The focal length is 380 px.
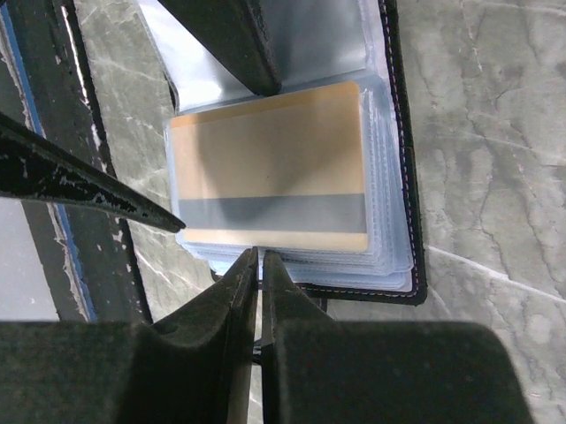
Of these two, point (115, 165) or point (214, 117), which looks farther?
point (115, 165)

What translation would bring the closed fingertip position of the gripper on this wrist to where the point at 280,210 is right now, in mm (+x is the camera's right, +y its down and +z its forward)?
(8, -18, -11)

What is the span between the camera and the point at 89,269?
0.27m

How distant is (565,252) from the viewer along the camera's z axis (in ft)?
0.38

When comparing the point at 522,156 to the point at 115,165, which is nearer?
the point at 522,156

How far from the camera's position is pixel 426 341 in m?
0.03

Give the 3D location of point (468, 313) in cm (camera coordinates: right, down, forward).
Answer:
(6.5, 3.6, 13.6)

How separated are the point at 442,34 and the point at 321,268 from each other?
0.287ft

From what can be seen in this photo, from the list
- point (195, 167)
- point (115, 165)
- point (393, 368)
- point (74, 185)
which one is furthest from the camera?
point (115, 165)

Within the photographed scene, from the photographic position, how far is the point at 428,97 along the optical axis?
123 millimetres

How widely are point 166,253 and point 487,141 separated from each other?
16.9 centimetres

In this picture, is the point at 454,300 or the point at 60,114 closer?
the point at 454,300

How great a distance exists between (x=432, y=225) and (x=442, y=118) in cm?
3.6

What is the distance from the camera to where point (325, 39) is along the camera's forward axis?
5.13 inches

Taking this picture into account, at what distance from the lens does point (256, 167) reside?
0.14 metres

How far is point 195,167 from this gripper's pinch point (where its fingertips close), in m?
0.05

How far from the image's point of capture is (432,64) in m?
0.12

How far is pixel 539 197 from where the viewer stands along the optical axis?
11.5 cm

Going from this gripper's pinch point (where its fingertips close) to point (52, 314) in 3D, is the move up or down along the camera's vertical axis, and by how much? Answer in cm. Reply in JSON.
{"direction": "down", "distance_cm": 7.0}

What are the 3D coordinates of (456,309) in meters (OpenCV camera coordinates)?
(0.062, 0.035, 0.138)

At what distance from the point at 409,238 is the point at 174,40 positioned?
0.412 ft

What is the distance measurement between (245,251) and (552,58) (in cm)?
10.9

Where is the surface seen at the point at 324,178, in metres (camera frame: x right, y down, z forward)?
(0.013, -0.011, 0.127)

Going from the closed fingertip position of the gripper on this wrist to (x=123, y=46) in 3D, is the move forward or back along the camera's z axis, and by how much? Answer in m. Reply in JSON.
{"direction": "forward", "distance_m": 0.040}

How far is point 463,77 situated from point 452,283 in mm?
69

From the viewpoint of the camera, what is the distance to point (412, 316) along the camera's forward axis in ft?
0.48

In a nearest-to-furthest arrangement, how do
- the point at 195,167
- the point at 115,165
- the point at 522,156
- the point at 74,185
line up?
the point at 74,185 < the point at 522,156 < the point at 195,167 < the point at 115,165
